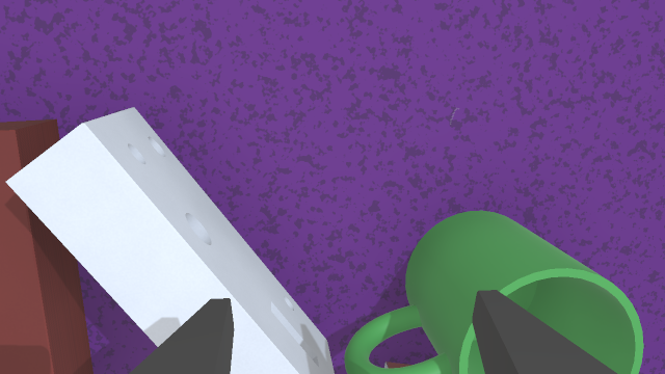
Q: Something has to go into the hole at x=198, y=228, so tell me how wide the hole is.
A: 1.4 cm
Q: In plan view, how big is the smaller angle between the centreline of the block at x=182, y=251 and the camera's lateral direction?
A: 54°
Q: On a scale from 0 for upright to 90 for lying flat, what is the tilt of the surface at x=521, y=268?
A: 0°
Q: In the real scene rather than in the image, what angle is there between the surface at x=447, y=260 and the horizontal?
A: 90°
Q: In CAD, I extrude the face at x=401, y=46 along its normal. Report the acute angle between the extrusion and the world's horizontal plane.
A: 90°
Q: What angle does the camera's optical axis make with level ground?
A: 77°
